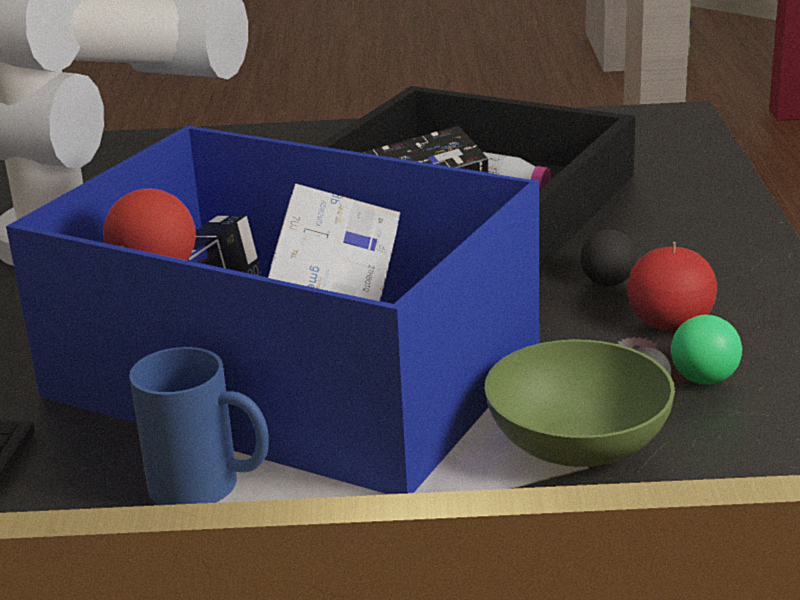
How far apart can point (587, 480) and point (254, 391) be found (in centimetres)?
27.6

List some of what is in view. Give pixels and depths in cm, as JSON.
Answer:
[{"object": "mug", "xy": [190, 426], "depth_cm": 104.3}]

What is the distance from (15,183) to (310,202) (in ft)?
1.416

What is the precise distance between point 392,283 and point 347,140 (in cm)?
32.9

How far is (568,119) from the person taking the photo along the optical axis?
162.8cm

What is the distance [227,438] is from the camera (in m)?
1.077

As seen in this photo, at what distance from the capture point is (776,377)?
1.213 metres

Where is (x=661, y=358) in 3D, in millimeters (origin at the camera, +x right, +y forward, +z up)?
(225, 1176, -50)

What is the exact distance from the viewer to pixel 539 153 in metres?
1.667

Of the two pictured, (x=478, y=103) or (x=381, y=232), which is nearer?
(x=381, y=232)

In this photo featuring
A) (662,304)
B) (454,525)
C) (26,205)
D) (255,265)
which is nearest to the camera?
(454,525)

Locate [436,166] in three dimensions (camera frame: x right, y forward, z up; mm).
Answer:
(33, 1236, 121)

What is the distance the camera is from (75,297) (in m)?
1.160

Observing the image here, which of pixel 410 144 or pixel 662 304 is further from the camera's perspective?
pixel 410 144

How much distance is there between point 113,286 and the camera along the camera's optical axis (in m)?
1.131

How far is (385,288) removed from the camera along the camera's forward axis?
1.323 metres

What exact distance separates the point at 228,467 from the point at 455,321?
0.214 m

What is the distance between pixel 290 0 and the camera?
4.711 metres
